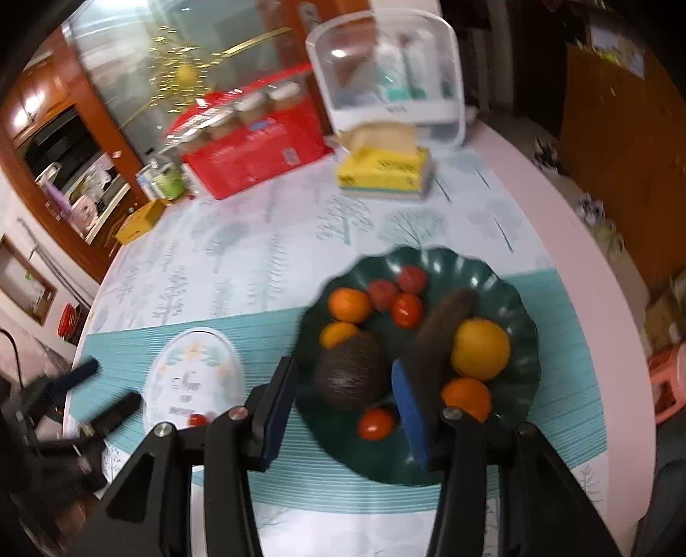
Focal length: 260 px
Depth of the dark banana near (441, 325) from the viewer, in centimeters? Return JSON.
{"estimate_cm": 21.9}

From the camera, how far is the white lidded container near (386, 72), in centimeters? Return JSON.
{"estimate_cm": 36.1}

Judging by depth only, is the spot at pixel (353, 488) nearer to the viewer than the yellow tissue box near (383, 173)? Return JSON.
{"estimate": true}

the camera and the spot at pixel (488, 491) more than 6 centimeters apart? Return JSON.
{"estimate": true}

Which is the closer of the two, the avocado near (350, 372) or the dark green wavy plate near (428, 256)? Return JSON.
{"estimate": "avocado"}

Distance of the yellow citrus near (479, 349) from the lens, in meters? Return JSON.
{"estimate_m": 0.188}

